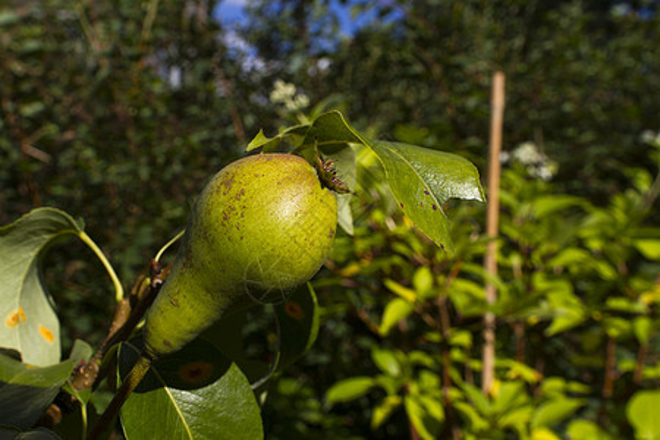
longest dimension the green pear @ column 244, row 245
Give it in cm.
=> 8.5 centimeters
